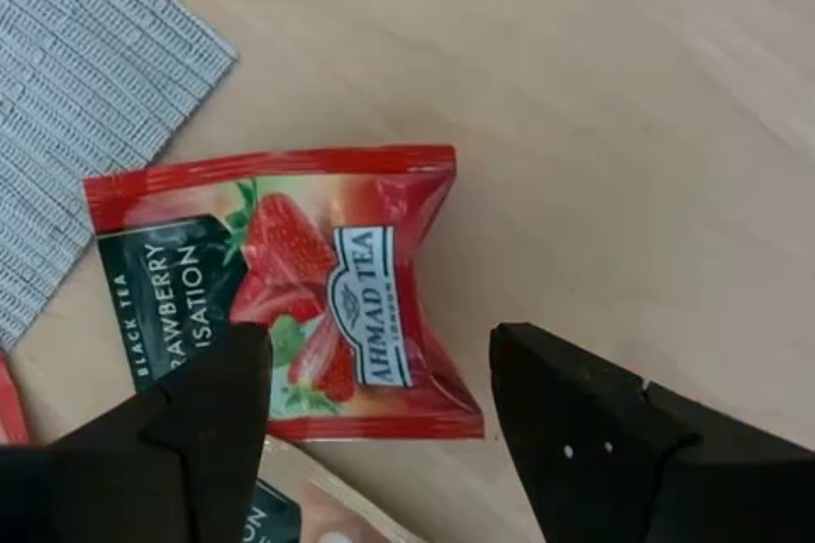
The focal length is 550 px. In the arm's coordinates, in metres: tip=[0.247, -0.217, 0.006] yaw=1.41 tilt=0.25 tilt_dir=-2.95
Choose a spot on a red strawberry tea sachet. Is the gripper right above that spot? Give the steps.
Red strawberry tea sachet: pixel (283, 287)
Spot straight below the gripper: (383, 328)
Offset right in the picture ≈ -0.022 m
Offset up in the picture ≈ 0.008 m
Picture right, in the arm's axes = (cos(yaw), sin(yaw)) = (cos(1.41), sin(1.41)) = (0.160, 0.987)
Picture up, in the arm's axes = (-sin(yaw), cos(yaw)) = (-0.987, 0.160)
Move = offset right × picture right + offset up × picture up = -0.022 × (0.160, 0.987) + 0.008 × (-0.987, 0.160) = (-0.011, -0.020) m
Target = tip + move = (0.247, -0.217) + (-0.011, -0.020) = (0.236, -0.237) m
Length of the move = √((-0.011)² + (-0.020)²) = 0.023 m
Lined up (within 0.02 m)? 0.023 ≥ 0.02, so no
